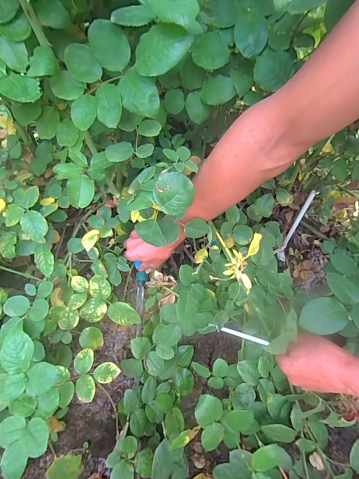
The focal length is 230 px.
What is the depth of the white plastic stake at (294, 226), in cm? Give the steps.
Endpoints: (313, 189), (280, 260)
Physical span ≈ 16.1 cm
Apparent span = √((313 - 280)² + (260 - 189)²) = 78 px
Distance from the camera = focal length × physical span / apparent span = 230 × 16.1 / 78 = 47.5 cm
